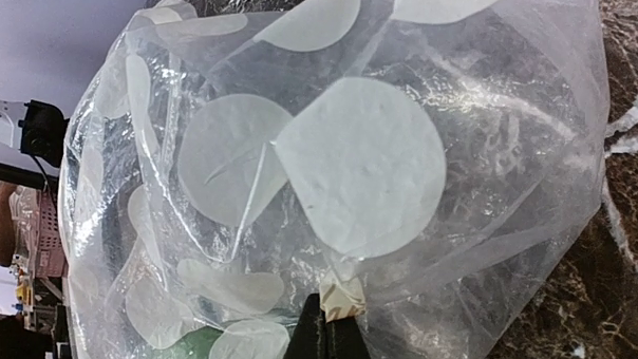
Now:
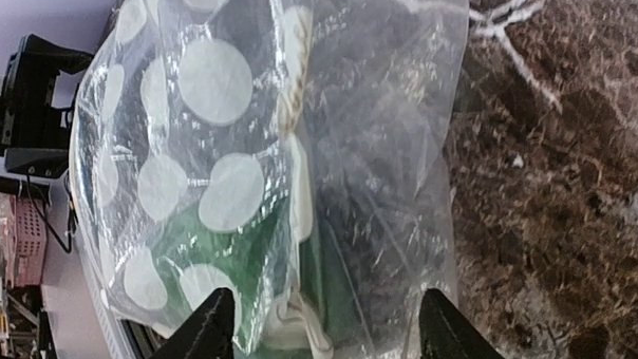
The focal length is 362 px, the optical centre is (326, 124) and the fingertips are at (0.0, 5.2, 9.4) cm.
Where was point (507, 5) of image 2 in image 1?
[613, 125]
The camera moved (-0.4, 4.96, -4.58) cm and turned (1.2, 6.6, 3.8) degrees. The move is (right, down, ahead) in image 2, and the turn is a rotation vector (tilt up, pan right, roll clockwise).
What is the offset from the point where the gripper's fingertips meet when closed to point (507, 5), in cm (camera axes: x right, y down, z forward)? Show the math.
Match in image 1: (613, 125)
Lens distortion: too large to triangulate
Depth ≈ 14.1 cm
Right of the camera ≈ 8.0 cm
Down from the camera ≈ -5.3 cm
From the fingertips = (right, down, depth) − fingertips = (8.0, -5.3, 14.1) − (0.0, 5.2, 9.4) = (8.0, -10.5, 4.7) cm
Would closing now pinch that exact spot? no
